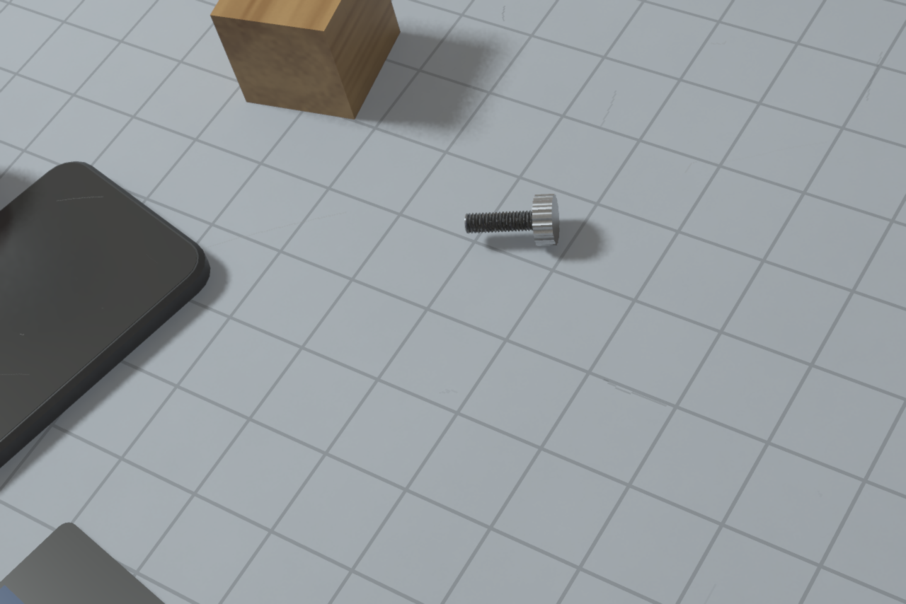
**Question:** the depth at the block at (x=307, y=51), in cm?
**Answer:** 50.1 cm

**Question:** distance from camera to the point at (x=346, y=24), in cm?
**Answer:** 50.3 cm

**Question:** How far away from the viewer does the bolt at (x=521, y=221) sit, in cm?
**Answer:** 47.3 cm

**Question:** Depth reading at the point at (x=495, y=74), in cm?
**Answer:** 52.1 cm

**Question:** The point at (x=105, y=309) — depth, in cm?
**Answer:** 48.3 cm

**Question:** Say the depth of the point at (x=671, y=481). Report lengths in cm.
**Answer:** 42.5 cm

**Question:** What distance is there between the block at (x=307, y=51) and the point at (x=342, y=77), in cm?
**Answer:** 1.4 cm

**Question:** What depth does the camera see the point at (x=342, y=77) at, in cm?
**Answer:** 50.8 cm

